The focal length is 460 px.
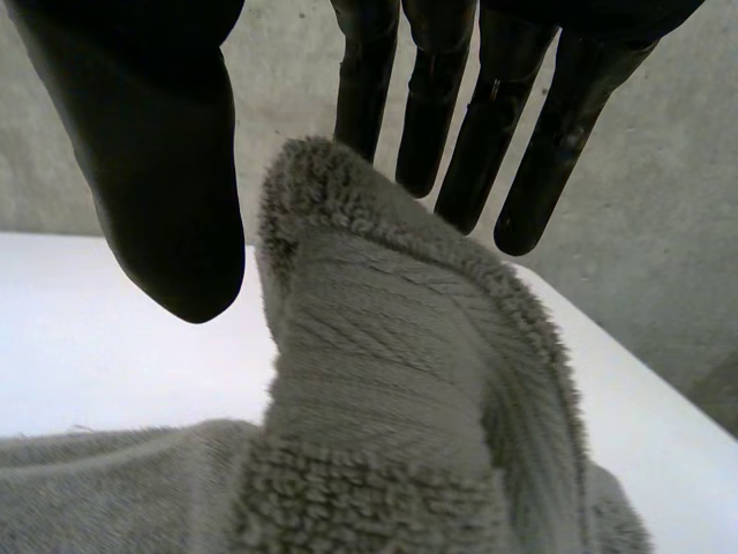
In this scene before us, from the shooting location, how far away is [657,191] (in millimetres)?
577

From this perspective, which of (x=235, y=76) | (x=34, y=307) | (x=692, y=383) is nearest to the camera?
(x=34, y=307)

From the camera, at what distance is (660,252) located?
1.995ft

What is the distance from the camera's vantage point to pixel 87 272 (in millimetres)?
441

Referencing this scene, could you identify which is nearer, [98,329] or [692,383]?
[98,329]

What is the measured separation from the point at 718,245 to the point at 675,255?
0.060 meters

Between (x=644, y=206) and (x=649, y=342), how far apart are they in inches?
8.27

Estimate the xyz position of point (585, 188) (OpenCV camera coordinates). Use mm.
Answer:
(278, -107, 571)

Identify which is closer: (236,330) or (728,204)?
(236,330)

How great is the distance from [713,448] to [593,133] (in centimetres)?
39.7

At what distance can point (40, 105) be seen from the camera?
1.646 feet

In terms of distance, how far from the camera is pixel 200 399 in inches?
10.28

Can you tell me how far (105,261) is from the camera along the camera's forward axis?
1.550 feet

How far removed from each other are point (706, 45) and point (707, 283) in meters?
0.310

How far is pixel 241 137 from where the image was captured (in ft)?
1.731

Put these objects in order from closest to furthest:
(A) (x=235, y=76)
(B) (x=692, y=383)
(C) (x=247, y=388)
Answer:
(C) (x=247, y=388) < (A) (x=235, y=76) < (B) (x=692, y=383)

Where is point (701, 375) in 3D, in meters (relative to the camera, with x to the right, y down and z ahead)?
(0.515, 0.157, 0.688)

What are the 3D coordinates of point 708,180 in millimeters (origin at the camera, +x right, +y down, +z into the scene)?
(440, -119, 576)

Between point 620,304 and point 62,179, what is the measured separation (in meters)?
0.738

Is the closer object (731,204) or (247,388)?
(247,388)

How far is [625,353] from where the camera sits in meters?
0.376

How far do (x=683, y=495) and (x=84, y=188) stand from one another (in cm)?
61.8

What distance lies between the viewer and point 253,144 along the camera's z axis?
1.739ft
